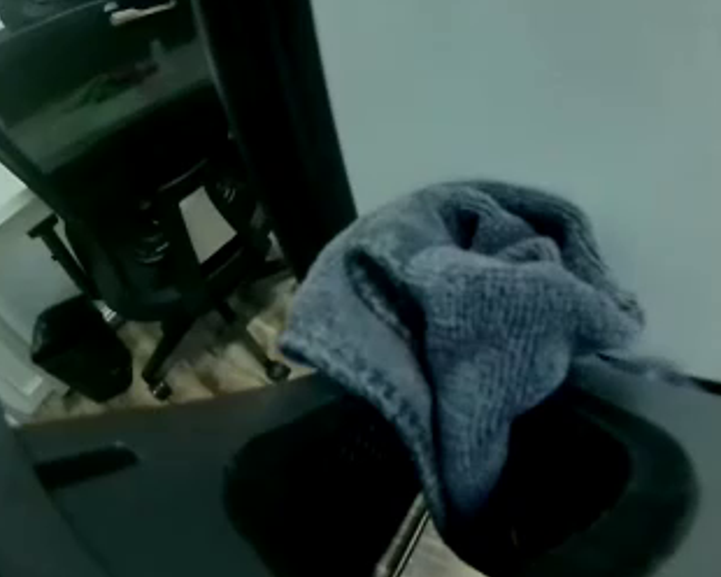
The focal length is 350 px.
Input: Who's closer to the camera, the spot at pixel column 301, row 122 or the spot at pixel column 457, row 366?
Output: The spot at pixel column 457, row 366
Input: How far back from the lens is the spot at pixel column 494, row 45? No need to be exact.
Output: About 62 mm
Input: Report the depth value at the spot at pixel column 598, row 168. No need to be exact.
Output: About 68 mm
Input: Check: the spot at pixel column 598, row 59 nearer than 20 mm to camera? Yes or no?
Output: No
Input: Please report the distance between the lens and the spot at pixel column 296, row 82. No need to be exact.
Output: About 90 mm
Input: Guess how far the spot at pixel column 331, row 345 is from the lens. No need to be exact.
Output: About 79 mm
